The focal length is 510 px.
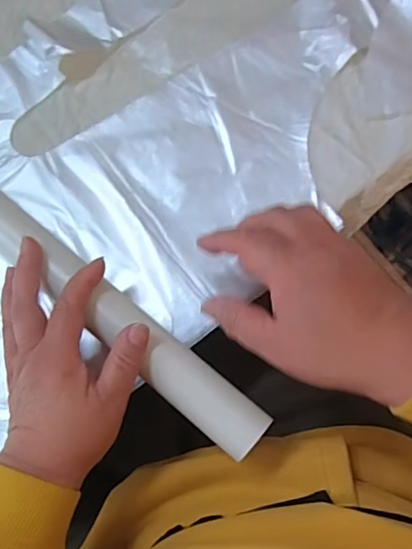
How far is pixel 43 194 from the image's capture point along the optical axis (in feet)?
1.41

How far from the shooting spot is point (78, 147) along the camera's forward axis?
17.43 inches

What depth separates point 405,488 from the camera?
379mm

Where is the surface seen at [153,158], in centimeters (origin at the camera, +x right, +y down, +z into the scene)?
(-4.5, -9.2, 43.4)

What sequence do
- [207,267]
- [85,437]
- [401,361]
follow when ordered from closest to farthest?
[401,361] → [85,437] → [207,267]

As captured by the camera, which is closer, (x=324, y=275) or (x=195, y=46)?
(x=324, y=275)

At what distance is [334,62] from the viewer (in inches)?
17.14

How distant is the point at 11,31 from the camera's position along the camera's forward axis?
0.47 meters

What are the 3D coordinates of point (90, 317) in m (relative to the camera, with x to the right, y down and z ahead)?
(-0.084, 0.032, 0.363)

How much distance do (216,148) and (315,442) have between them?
0.804ft

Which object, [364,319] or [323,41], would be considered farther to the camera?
[323,41]

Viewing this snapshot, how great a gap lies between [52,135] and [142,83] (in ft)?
0.29

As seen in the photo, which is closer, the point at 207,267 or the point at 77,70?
the point at 207,267

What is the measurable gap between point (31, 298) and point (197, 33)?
0.867 feet

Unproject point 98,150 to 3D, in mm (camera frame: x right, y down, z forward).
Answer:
(-91, -102, 440)

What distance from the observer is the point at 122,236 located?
1.370 ft

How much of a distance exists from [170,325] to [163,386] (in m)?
0.06

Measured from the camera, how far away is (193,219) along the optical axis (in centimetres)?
42.0

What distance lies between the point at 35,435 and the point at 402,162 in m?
0.34

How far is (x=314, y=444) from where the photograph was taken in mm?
386

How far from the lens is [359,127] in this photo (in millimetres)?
430

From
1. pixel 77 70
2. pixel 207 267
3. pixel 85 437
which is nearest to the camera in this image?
pixel 85 437

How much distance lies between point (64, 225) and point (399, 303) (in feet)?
0.85
